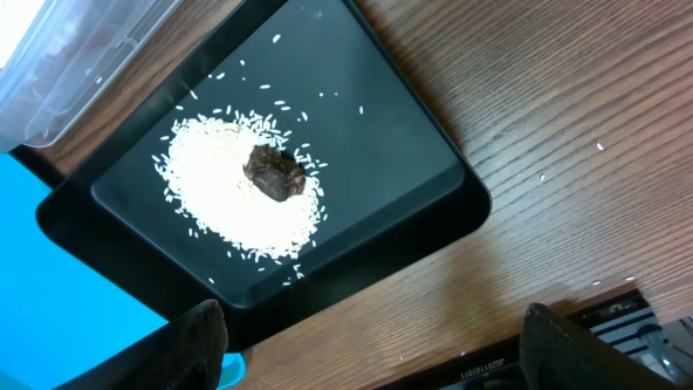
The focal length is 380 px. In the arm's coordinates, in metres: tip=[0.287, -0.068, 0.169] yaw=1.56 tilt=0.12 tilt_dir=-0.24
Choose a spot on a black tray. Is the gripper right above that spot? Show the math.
Black tray: pixel (406, 200)
Where the gripper would land: (380, 96)
Gap right in the image ≈ 0.021 m
Gap up in the image ≈ -0.081 m
Image right, in the arm's axes = (cos(yaw), sin(yaw)) = (cos(1.56), sin(1.56)) = (0.011, 1.000)
Image up, in the arm's axes = (-sin(yaw), cos(yaw)) = (-1.000, 0.011)
Move = gap right · image right + gap up · image up = 0.021 · (0.011, 1.000) + (-0.081) · (-1.000, 0.011) = (0.081, 0.020) m
New position = tip + move = (0.287, -0.068) + (0.081, 0.020) = (0.368, -0.048) m
Length of the move = √(0.081² + 0.020²) = 0.083 m
Lined up (within 0.02 m)? 0.083 ≥ 0.02, so no
